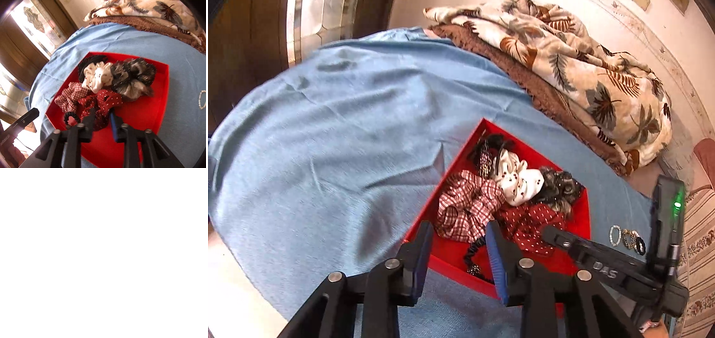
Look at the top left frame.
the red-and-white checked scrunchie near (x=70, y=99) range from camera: 17.0 cm.
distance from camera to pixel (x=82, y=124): 7.7 cm.
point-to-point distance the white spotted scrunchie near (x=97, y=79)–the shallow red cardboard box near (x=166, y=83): 13.9 cm.
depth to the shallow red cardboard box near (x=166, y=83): 11.8 cm.
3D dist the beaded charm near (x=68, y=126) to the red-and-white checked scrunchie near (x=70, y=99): 6.5 cm.
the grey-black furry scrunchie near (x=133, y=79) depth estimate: 13.4 cm.
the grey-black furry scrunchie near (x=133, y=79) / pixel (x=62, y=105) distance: 17.1 cm.
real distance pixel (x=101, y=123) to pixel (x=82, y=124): 4.5 cm.
